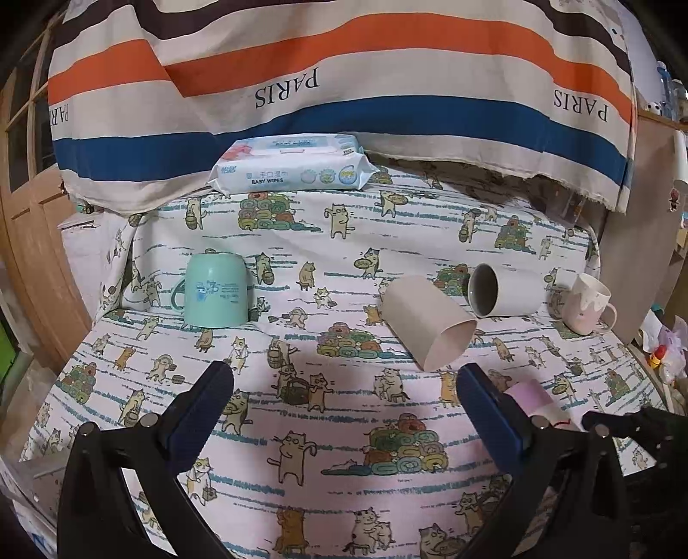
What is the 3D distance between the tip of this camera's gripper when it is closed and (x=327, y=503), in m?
0.14

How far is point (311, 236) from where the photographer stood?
355 mm

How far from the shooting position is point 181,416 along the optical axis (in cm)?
6.7

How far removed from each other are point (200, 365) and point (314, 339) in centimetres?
14.1

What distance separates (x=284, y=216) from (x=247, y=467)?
0.29 m

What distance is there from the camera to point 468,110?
0.29 metres

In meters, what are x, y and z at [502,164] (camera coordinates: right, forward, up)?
(0.226, 0.295, 0.173)

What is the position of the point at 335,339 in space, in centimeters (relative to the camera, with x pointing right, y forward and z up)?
(-0.8, 31.3, -6.2)

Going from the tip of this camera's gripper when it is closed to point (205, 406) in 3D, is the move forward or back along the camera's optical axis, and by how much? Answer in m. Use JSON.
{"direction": "back", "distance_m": 0.050}

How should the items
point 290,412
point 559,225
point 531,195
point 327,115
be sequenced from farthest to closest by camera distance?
point 531,195
point 559,225
point 327,115
point 290,412

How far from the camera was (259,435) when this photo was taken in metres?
0.20

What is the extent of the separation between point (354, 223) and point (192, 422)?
0.31 m

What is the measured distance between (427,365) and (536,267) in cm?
33.7

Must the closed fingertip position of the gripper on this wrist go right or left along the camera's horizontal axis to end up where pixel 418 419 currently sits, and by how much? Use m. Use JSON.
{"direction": "right", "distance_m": 0.073}

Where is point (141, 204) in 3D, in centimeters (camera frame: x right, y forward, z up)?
(-27.9, 27.5, 11.6)

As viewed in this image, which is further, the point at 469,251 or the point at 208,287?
the point at 469,251

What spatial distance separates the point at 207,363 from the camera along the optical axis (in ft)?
0.88

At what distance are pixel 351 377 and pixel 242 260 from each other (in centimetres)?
20.6

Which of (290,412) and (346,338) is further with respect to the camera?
(346,338)

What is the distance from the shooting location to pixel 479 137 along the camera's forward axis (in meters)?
0.30

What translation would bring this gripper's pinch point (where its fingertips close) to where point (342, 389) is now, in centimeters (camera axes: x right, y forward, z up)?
(0.0, 12.4, -6.9)

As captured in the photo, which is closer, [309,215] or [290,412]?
[290,412]

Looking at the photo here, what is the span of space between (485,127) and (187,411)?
17.11 inches

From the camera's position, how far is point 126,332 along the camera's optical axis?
0.929ft

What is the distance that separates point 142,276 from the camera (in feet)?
1.05

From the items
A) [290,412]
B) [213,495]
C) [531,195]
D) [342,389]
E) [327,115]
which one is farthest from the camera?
[531,195]

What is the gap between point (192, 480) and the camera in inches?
5.94
